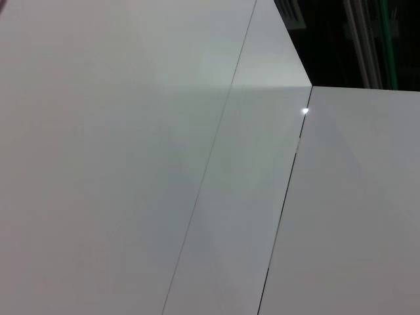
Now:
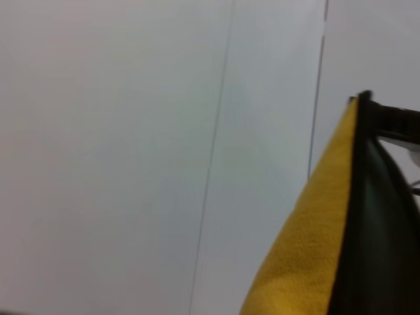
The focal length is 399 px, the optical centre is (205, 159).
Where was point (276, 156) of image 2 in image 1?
[230, 296]
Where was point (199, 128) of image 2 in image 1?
[153, 289]
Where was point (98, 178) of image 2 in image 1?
out of view
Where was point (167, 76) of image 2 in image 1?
[128, 238]
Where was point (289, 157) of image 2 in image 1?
[242, 294]
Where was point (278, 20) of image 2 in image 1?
[256, 148]
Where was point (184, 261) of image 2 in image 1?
out of view
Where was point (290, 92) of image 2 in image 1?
[255, 221]
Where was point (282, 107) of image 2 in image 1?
[245, 240]
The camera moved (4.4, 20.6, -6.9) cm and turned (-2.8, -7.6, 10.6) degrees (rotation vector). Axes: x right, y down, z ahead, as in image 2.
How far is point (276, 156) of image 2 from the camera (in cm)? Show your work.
Match in image 1: (230, 296)
Lens distortion: small
Without the rotation = (230, 296) rotated by (2.8, 7.6, -10.6) degrees = (306, 265)
Disparity in y = 265 - 156 = 109 px
Pixels from centre = 265 - 159 = 106 px
Depth = (focal length * move down - pixels from centre * move ahead) / disparity = (399 * 20.6 - 106 * (-6.9)) / 109 = (8219.4 - (-731.4)) / 109 = 8950.8 / 109 = 82.1 cm
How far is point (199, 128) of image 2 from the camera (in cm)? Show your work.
Match in image 1: (153, 289)
Lens distortion: small
Without the rotation = (153, 289) rotated by (2.8, 7.6, -10.6) degrees = (229, 270)
Disparity in y = 270 - 128 = 142 px
Pixels from centre = 270 - 159 = 111 px
Depth = (focal length * move down - pixels from centre * move ahead) / disparity = (399 * 20.6 - 111 * (-6.9)) / 142 = (8219.4 - (-765.9)) / 142 = 8985.3 / 142 = 63.3 cm
